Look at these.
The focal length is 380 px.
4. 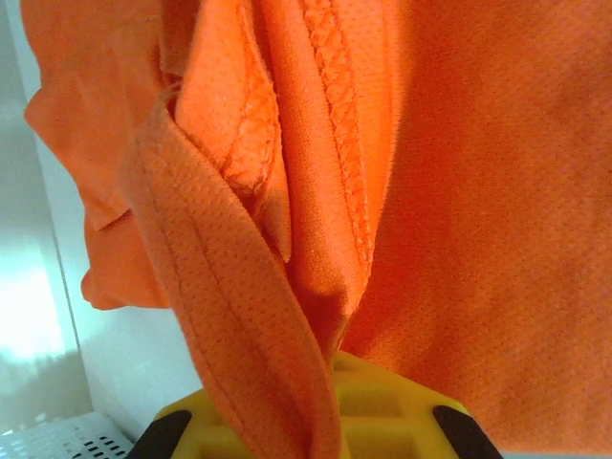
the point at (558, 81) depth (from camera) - 3.8 in
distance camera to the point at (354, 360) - 3.3 in
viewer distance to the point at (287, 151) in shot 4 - 3.5 in
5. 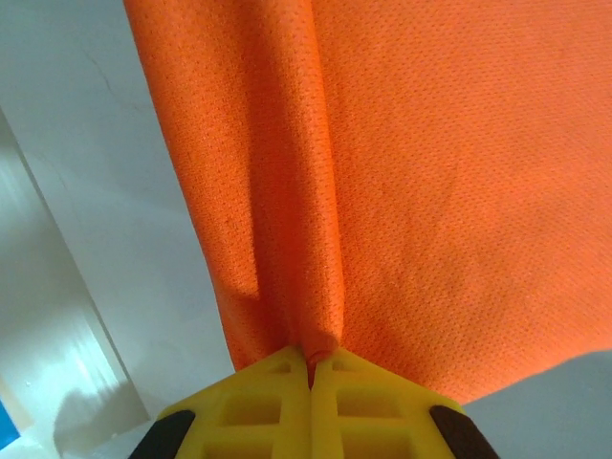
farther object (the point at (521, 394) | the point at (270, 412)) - The point at (521, 394)
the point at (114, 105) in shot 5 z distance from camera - 13.6 in
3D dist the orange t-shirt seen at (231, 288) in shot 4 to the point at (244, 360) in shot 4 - 0.5 in
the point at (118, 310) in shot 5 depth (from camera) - 18.9 in
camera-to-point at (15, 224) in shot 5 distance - 18.8 in
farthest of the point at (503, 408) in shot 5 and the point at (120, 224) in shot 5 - The point at (120, 224) in shot 5
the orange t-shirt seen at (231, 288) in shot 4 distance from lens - 2.7 in
